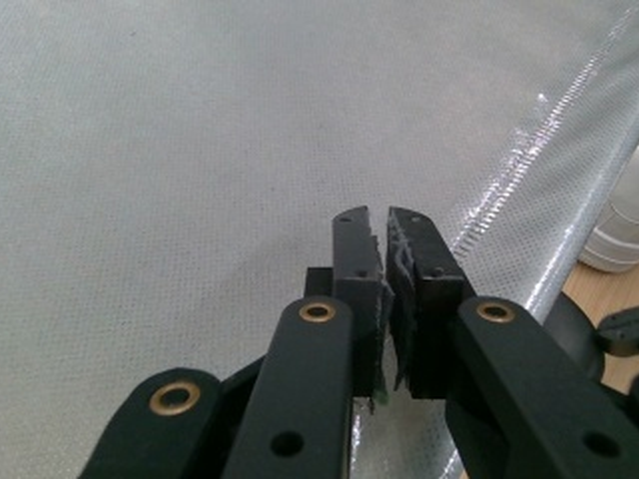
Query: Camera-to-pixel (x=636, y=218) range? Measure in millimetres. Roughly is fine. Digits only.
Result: 272
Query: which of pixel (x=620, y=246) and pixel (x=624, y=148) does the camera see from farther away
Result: pixel (x=620, y=246)
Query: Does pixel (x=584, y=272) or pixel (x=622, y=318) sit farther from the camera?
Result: pixel (x=584, y=272)
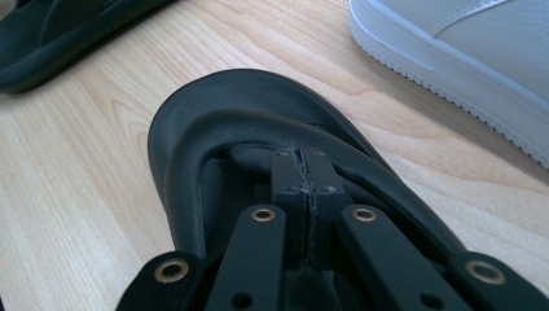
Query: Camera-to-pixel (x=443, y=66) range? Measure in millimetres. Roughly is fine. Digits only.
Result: 150
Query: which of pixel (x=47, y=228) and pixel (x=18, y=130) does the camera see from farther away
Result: pixel (x=18, y=130)
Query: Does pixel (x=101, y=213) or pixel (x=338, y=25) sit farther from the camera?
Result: pixel (x=338, y=25)
